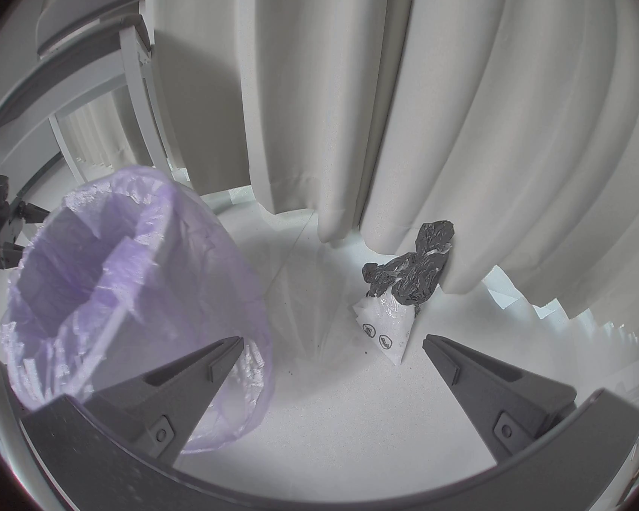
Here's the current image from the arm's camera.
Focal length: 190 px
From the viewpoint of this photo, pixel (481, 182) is 0.191 meters away.
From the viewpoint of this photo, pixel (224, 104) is 0.308 meters away.
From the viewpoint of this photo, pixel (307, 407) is 0.237 meters away.
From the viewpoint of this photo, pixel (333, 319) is 0.318 meters away.
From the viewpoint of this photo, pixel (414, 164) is 0.216 meters away.
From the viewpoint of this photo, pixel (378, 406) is 0.236 meters away.
